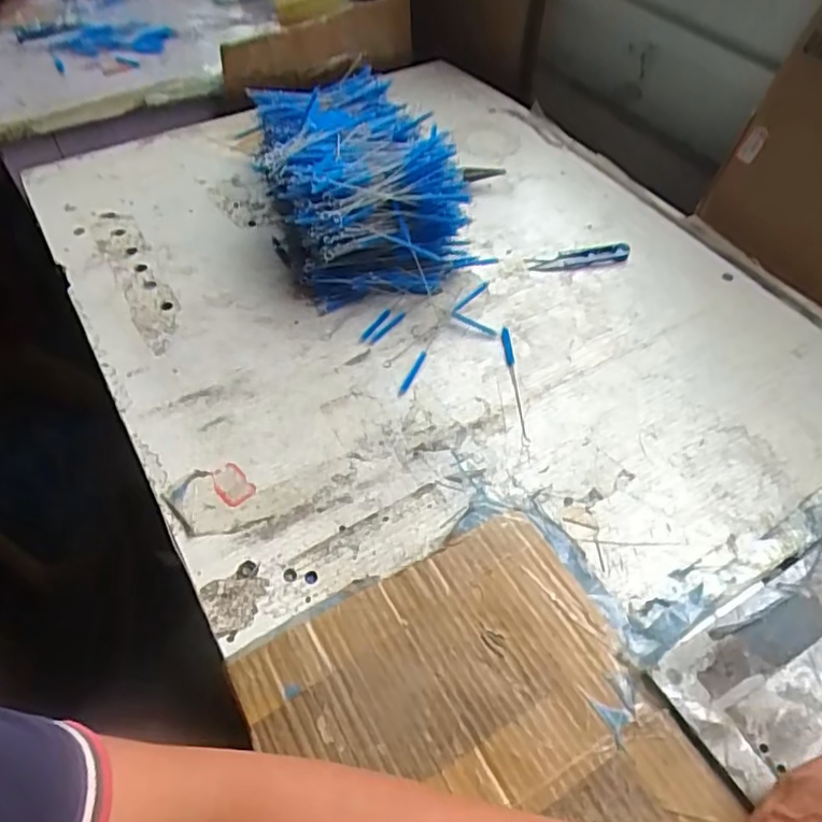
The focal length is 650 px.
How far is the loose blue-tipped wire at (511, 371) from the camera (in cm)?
56.2
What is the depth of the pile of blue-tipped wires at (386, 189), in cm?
66.0
